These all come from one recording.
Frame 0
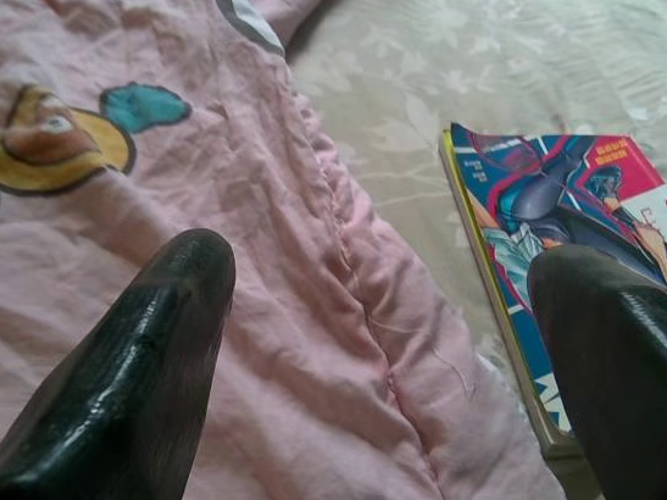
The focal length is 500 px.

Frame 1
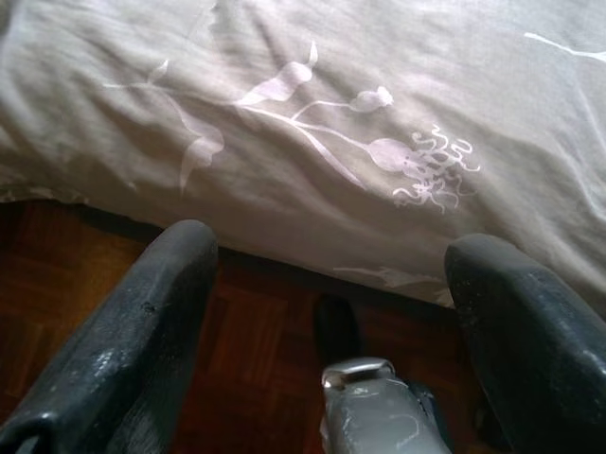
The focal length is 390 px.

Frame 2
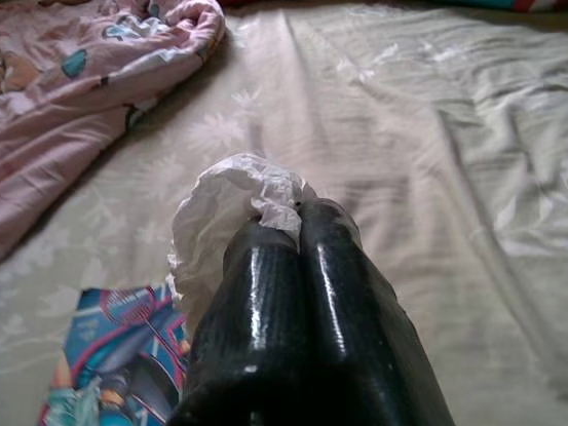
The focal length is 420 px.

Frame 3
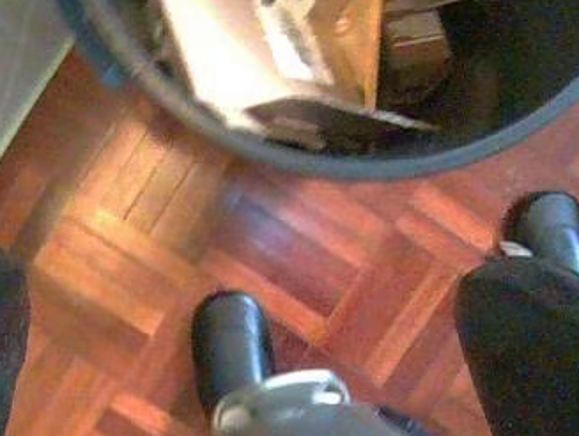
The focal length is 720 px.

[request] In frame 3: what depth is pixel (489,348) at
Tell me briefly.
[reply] 9.8 cm.
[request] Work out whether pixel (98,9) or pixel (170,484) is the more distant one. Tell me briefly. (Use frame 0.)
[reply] The more distant is pixel (98,9).
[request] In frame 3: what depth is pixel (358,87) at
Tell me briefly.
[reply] The depth is 49.4 cm.
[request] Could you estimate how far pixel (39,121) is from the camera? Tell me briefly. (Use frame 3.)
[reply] 60.4 cm or so.
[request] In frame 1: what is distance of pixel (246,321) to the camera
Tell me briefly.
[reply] It's about 68.2 cm away.
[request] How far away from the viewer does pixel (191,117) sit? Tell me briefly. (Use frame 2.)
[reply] That's 56.2 cm.
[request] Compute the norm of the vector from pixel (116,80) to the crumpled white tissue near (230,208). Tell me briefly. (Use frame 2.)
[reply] Just about 50.8 cm.
